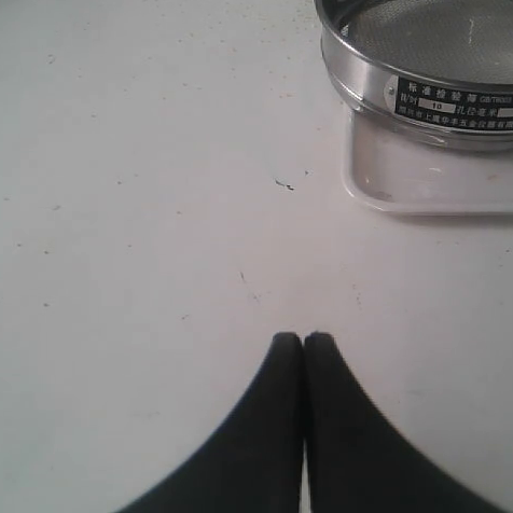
<question>Before grasping the labelled sieve located at (468, 104), what lateral and vertical alignment move is needed? Measure in mm. A rough figure will do.</question>
<answer>72mm to the right, 43mm up</answer>
<question>300mm forward along the gripper axis — would that still leave it short of the labelled sieve located at (468, 104)?</question>
<answer>Nope</answer>
<question>By how much should the gripper move forward to bring its tips level with the tray located at (469, 189)? Measure in mm. A rough figure will do.</question>
<answer>188mm</answer>
<question>Relative to my fingertips, how far to the side is the tray located at (469, 189)? Measure in mm. A rough figure will do.</question>
<answer>97mm to the right</answer>
